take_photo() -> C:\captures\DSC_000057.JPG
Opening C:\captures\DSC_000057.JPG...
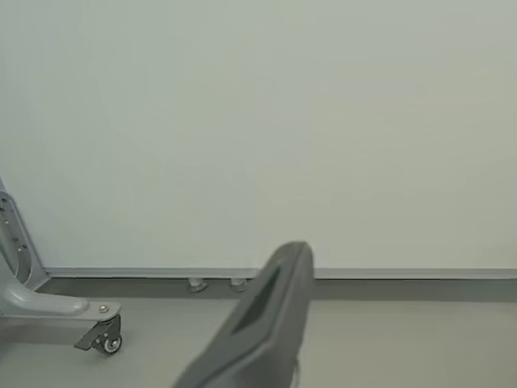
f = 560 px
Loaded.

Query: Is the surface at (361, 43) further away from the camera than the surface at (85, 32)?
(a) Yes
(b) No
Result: (b) No
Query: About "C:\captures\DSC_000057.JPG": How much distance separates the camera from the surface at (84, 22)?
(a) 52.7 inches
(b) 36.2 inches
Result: (b) 36.2 inches
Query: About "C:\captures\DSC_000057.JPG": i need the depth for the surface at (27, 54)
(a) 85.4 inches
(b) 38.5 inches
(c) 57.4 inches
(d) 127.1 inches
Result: (b) 38.5 inches
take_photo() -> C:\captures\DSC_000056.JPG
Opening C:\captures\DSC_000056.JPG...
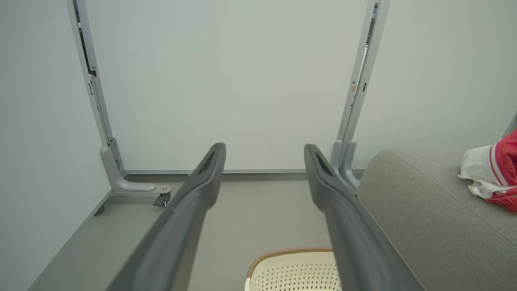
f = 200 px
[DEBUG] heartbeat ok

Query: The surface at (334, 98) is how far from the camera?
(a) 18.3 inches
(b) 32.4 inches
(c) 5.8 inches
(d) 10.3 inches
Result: (b) 32.4 inches
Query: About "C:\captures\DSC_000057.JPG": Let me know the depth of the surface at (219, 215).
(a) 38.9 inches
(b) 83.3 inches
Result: (a) 38.9 inches
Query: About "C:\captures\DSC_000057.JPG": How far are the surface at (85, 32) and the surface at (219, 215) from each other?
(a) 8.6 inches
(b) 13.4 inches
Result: (b) 13.4 inches
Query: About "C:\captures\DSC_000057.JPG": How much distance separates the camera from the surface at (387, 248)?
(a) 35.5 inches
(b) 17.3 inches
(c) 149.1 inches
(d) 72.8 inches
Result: (a) 35.5 inches
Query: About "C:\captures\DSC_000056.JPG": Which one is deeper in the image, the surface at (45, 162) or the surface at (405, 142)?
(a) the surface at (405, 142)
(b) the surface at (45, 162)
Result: (a) the surface at (405, 142)
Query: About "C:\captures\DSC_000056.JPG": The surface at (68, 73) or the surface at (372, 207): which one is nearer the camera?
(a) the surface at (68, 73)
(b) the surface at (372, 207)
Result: (a) the surface at (68, 73)
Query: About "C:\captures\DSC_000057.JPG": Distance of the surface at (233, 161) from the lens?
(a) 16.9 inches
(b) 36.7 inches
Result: (b) 36.7 inches
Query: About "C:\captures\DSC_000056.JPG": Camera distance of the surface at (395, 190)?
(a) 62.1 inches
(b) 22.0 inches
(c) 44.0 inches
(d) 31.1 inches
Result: (b) 22.0 inches
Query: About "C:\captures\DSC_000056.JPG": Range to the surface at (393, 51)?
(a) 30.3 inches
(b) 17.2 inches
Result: (a) 30.3 inches
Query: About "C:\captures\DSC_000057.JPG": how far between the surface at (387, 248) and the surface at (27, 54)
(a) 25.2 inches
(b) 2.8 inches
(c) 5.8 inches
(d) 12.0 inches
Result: (a) 25.2 inches
